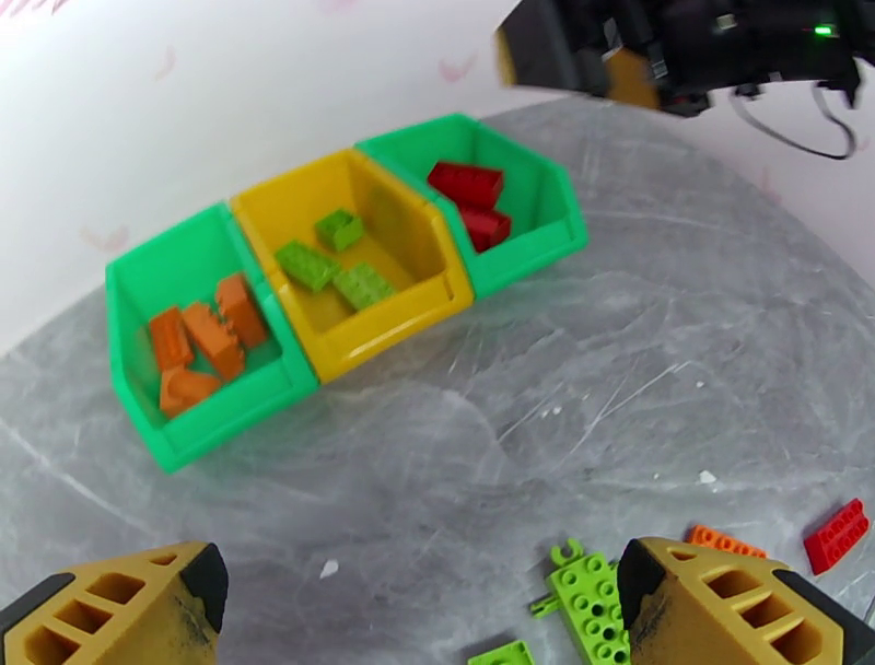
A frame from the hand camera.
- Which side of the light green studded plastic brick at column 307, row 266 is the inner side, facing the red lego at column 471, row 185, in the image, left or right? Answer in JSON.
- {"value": "right"}
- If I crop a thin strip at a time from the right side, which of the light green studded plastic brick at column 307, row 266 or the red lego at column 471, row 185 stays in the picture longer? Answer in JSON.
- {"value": "the light green studded plastic brick"}
